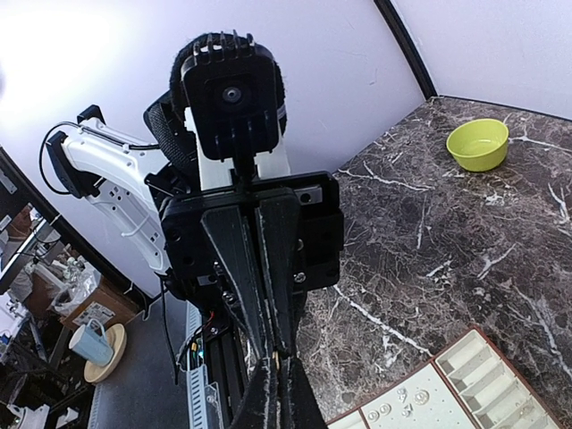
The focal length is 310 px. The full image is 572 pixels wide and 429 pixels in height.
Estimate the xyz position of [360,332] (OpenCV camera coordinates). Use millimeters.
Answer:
(110, 154, 374)

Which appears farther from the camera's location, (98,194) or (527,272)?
(98,194)

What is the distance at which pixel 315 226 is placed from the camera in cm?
17.6

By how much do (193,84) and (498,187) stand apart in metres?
0.467

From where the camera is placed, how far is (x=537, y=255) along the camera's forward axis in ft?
0.909

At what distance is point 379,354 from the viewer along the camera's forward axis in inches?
13.08

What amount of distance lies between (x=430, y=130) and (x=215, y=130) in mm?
630

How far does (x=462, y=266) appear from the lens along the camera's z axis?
1.132 ft

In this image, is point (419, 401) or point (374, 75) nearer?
point (419, 401)

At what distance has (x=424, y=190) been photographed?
49.5 centimetres

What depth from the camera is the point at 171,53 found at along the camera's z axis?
0.592 m

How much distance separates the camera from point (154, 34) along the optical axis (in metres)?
0.566

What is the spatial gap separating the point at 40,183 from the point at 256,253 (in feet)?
2.522

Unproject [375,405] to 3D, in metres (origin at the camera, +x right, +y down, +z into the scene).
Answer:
(0.102, 0.197, 0.264)

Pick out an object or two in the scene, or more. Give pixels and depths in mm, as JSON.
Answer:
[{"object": "lime-green round bowl", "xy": [477, 143], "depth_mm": 460}]

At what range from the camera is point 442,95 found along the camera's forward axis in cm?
72.9

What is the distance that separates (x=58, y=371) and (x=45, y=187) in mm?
3157

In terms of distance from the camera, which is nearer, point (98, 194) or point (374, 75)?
point (98, 194)
